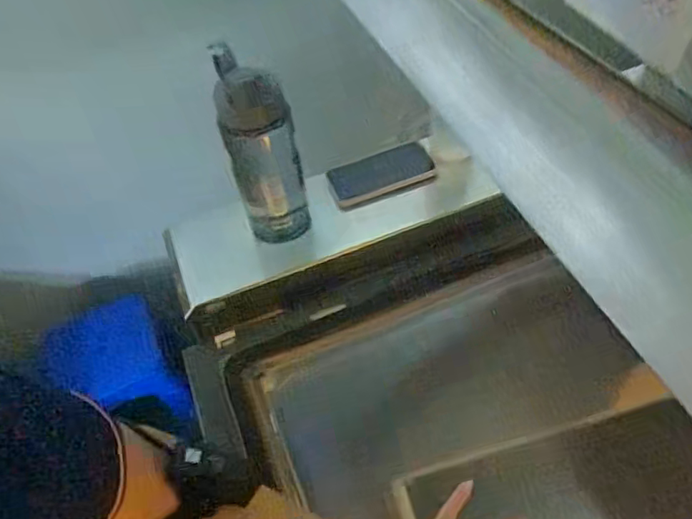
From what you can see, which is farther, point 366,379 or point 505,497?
point 366,379

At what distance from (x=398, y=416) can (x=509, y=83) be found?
1.521ft

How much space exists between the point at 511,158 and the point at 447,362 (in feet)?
1.097

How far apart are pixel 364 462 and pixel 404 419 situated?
7.4cm

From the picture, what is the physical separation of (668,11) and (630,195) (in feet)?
0.897

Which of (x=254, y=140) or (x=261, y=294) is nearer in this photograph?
(x=254, y=140)

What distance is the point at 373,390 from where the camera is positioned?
2.399 ft

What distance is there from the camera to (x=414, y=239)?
2.613 ft

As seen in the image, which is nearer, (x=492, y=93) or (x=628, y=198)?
(x=492, y=93)

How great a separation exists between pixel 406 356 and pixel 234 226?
0.313 metres

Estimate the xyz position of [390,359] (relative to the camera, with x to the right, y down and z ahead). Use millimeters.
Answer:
(60, 134, 744)

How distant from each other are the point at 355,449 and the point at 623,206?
544 millimetres

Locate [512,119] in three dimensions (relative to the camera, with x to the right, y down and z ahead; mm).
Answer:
(237, -199, 789)

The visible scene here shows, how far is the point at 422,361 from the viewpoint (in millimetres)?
739

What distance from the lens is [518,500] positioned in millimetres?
598

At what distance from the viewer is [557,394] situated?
692mm

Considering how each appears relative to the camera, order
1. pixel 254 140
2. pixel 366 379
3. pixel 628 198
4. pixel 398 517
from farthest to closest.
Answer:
pixel 628 198, pixel 366 379, pixel 254 140, pixel 398 517

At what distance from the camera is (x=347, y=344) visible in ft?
2.454

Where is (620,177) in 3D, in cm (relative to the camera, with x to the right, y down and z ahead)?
(41.5, -12.3, 83.3)

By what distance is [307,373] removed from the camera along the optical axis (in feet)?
2.388

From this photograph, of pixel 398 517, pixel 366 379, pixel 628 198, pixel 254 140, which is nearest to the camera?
pixel 398 517

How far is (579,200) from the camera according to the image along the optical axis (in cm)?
87.1

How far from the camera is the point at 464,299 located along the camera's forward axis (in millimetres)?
749
